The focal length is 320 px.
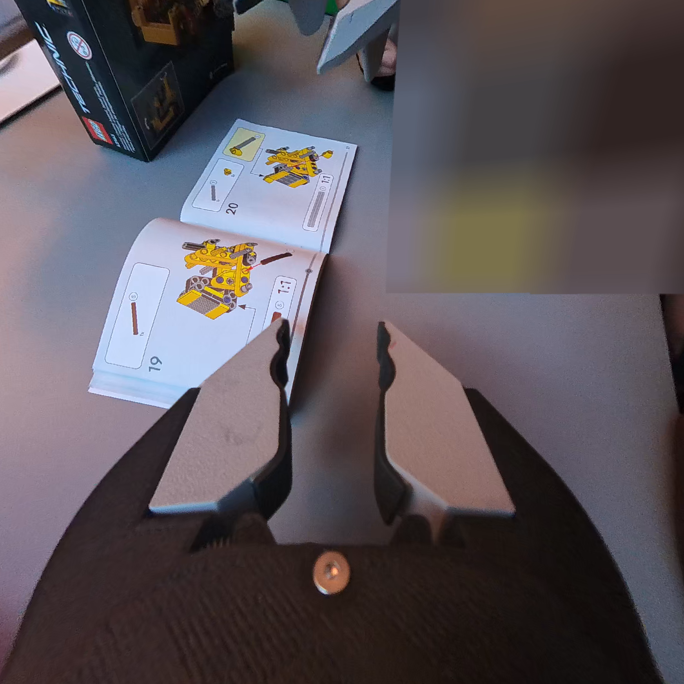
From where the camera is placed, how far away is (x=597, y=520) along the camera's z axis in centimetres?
15.6

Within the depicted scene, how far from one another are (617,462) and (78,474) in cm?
26.9

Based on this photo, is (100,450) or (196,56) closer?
(100,450)

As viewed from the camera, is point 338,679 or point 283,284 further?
point 283,284

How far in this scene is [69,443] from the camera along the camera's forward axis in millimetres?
144

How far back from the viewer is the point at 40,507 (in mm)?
131

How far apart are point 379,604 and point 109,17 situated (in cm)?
28.1

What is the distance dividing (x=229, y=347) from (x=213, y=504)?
0.10m

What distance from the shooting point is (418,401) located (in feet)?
0.29

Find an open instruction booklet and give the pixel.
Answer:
(219, 260)

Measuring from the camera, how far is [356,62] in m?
0.33

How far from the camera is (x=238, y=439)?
75 mm

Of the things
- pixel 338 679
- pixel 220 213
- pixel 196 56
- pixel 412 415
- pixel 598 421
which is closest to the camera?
pixel 338 679

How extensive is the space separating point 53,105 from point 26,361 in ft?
0.74

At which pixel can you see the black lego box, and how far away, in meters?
[122,57], 0.187 meters

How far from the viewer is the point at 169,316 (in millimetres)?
159

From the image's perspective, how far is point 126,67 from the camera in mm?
192

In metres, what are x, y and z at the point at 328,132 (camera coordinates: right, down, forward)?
(-0.013, -0.176, 0.273)

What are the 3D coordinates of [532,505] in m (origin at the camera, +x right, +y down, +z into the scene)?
(0.038, 0.033, 0.063)
